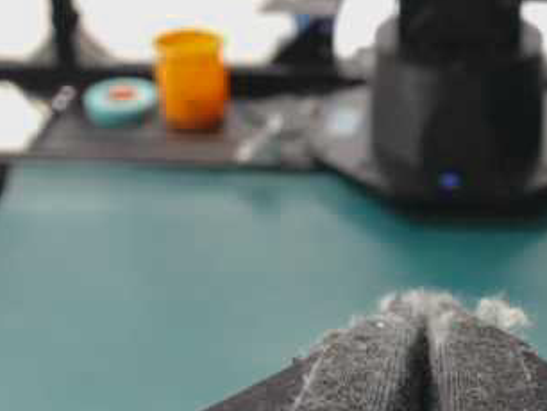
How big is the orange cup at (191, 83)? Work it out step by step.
Real size ~ 7.8 cm
Edges: (189, 29), (194, 131)
Size in the image = sqrt((194 - 189)**2 + (131 - 29)**2) = 102 px
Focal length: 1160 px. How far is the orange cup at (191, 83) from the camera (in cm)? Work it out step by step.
Depth = focal length * real size / size in the image = 1160 * 7.8 / 102 = 88.7 cm
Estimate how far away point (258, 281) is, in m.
0.706
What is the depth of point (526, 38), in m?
0.740
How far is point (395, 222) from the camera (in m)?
0.772
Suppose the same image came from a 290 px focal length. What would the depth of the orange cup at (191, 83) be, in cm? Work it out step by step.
Depth = focal length * real size / size in the image = 290 * 7.8 / 102 = 22.2 cm
